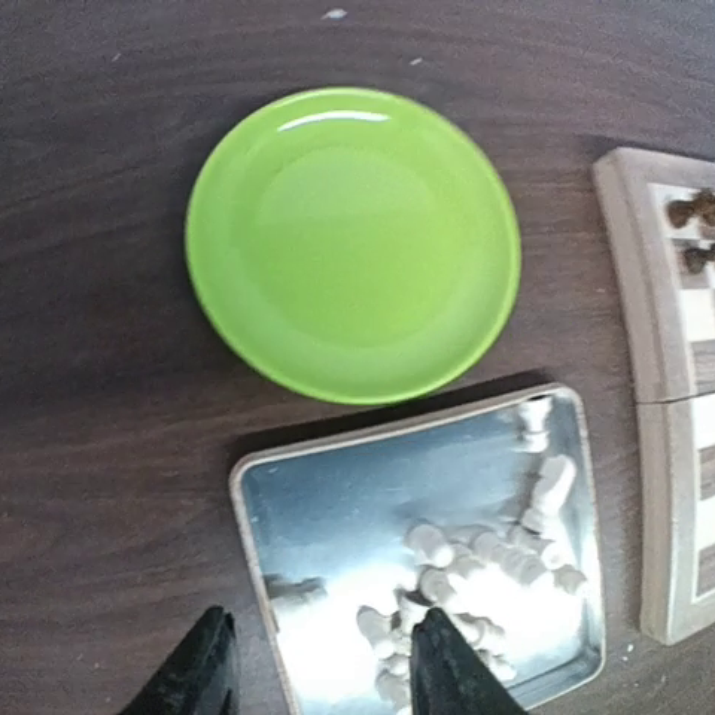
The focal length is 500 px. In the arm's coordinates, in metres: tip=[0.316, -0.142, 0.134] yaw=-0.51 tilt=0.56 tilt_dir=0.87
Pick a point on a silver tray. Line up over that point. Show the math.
Silver tray: at (325, 507)
Where the gripper would land: (290, 526)
Offset right in the picture ≈ 0.016 m
Offset up in the picture ≈ 0.009 m
Picture right, in the arm's axes = (cos(yaw), sin(yaw)) = (cos(-0.51), sin(-0.51)) = (0.873, -0.488)
Picture up, in the arm's axes = (-sin(yaw), cos(yaw)) = (0.488, 0.873)
Move = offset right × picture right + offset up × picture up = 0.016 × (0.873, -0.488) + 0.009 × (0.488, 0.873) = (0.018, 0.000) m
Target = tip + move = (0.316, -0.142) + (0.018, 0.000) = (0.334, -0.142) m
Distance to move = √(0.018² + 0.000²) = 0.018 m
Lined up before the move (within 0.02 m)? 0.018 < 0.02, so yes
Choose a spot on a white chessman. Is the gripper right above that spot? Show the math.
White chessman: at (556, 475)
Where the gripper would land: (290, 526)
Offset right in the picture ≈ 0.124 m
Offset up in the picture ≈ 0.020 m
Picture right, in the arm's axes = (cos(yaw), sin(yaw)) = (cos(-0.51), sin(-0.51)) = (0.873, -0.488)
Picture up, in the arm's axes = (-sin(yaw), cos(yaw)) = (0.488, 0.873)
Move = offset right × picture right + offset up × picture up = 0.124 × (0.873, -0.488) + 0.020 × (0.488, 0.873) = (0.118, -0.043) m
Target = tip + move = (0.316, -0.142) + (0.118, -0.043) = (0.434, -0.185) m
Distance to move = √(0.118² + (-0.043)²) = 0.126 m
Lined up (within 0.02 m)? 0.126 ≥ 0.02, so no
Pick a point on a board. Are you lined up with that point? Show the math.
Board: at (705, 331)
Where the gripper would land: (290, 526)
Offset right in the picture ≈ 0.226 m
Offset up in the picture ≈ 0.093 m
Picture right, in the arm's axes = (cos(yaw), sin(yaw)) = (cos(-0.51), sin(-0.51)) = (0.873, -0.488)
Picture up, in the arm's axes = (-sin(yaw), cos(yaw)) = (0.488, 0.873)
Move = offset right × picture right + offset up × picture up = 0.226 × (0.873, -0.488) + 0.093 × (0.488, 0.873) = (0.243, -0.029) m
Target = tip + move = (0.316, -0.142) + (0.243, -0.029) = (0.559, -0.171) m
Distance to move = √(0.243² + (-0.029)²) = 0.245 m
Lined up (within 0.02 m)? 0.245 ≥ 0.02, so no
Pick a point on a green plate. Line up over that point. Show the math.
Green plate: at (355, 230)
Where the gripper would land: (290, 526)
Offset right in the picture ≈ 0.027 m
Offset up in the picture ≈ 0.134 m
Picture right, in the arm's axes = (cos(yaw), sin(yaw)) = (cos(-0.51), sin(-0.51)) = (0.873, -0.488)
Picture up, in the arm's axes = (-sin(yaw), cos(yaw)) = (0.488, 0.873)
Move = offset right × picture right + offset up × picture up = 0.027 × (0.873, -0.488) + 0.134 × (0.488, 0.873) = (0.089, 0.104) m
Target = tip + move = (0.316, -0.142) + (0.089, 0.104) = (0.405, -0.038) m
Distance to move = √(0.089² + 0.104²) = 0.137 m
Lined up before the move (within 0.02 m)? 0.137 ≥ 0.02, so no
